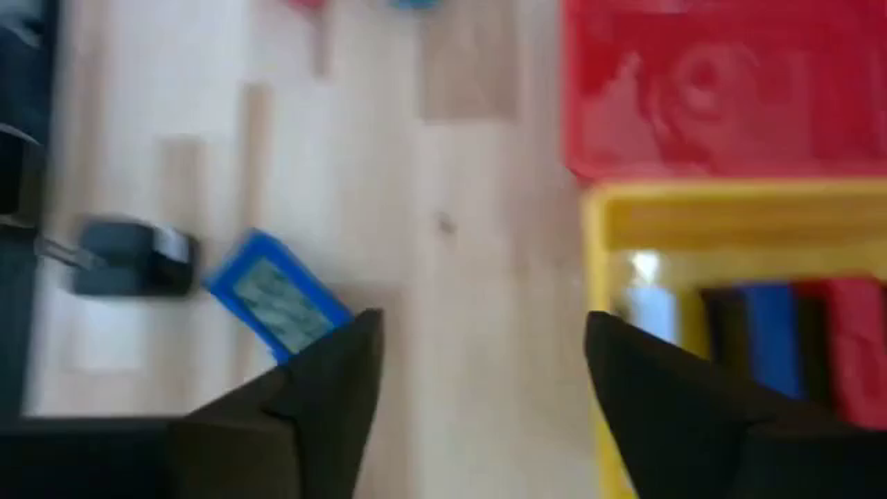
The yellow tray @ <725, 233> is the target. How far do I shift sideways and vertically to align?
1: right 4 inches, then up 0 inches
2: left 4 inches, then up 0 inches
1
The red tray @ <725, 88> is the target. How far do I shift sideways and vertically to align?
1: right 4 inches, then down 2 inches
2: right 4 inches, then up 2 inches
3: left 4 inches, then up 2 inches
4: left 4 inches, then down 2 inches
2
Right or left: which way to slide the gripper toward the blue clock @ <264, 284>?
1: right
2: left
2
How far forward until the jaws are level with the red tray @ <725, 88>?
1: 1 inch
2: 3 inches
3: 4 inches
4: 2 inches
3
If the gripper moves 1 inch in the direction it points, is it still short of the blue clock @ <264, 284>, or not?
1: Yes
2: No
1
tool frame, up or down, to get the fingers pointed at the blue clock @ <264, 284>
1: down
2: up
1
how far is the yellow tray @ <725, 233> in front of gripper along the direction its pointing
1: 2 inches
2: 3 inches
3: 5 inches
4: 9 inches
2
